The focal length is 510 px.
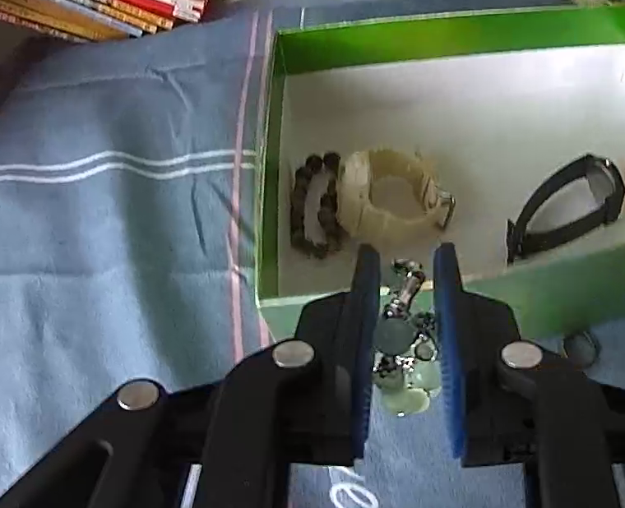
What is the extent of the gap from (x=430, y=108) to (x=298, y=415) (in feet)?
1.031

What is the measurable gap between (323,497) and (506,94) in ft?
0.988

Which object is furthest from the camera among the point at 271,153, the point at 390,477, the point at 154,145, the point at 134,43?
the point at 134,43

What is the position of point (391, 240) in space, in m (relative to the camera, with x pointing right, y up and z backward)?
(0.042, 0.007, -0.268)

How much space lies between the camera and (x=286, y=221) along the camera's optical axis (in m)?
0.283

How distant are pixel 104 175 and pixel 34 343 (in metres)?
0.135

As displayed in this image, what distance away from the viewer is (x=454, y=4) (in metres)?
0.418

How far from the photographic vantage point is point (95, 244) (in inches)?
12.40

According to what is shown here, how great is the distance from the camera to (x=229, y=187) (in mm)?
331

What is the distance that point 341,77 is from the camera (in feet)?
1.097

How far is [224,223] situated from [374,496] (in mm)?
183

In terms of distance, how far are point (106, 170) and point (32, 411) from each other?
0.183m

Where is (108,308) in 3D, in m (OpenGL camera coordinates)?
(-0.121, -0.037, -0.284)

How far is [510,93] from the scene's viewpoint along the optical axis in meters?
0.343

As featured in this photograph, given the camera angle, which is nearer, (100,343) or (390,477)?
(390,477)

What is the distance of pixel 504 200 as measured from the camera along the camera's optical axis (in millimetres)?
290

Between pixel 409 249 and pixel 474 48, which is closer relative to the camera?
pixel 409 249

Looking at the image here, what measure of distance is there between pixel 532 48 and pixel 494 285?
8.79 inches

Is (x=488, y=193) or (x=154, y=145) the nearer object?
(x=488, y=193)

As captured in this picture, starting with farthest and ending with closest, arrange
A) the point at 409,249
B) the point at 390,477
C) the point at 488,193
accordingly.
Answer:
the point at 488,193, the point at 409,249, the point at 390,477

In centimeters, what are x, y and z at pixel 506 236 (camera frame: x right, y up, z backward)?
(11.0, 0.8, -27.5)

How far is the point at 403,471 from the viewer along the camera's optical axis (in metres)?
0.211

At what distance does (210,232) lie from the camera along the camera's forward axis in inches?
12.26
